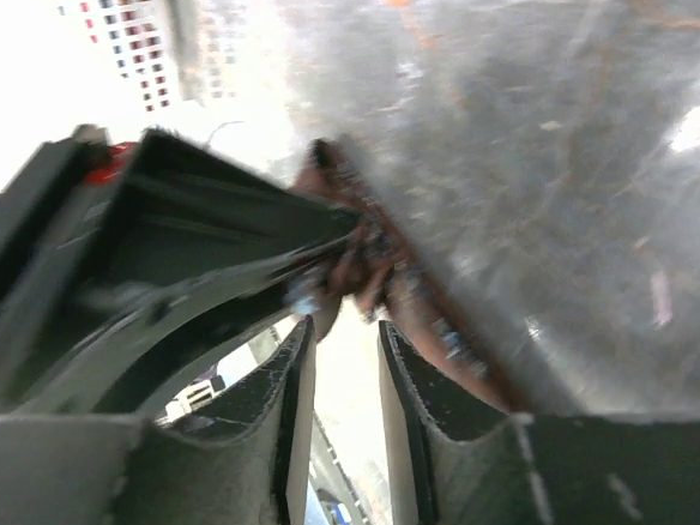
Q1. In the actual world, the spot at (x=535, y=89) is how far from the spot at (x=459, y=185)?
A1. 1.4 inches

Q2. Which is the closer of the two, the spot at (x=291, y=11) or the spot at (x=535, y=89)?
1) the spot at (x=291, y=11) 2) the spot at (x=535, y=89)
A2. 2

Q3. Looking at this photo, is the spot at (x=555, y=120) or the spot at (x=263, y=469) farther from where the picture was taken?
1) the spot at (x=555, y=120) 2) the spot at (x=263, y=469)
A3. 1

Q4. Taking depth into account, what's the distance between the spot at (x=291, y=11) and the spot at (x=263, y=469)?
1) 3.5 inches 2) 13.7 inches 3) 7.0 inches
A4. 3

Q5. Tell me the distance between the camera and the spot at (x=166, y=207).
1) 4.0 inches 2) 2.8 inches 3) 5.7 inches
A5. 3

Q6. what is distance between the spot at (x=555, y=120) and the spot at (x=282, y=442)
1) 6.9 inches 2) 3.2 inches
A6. 2

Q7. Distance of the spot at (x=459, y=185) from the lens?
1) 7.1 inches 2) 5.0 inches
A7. 2

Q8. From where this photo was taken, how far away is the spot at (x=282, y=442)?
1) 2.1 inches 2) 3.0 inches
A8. 2

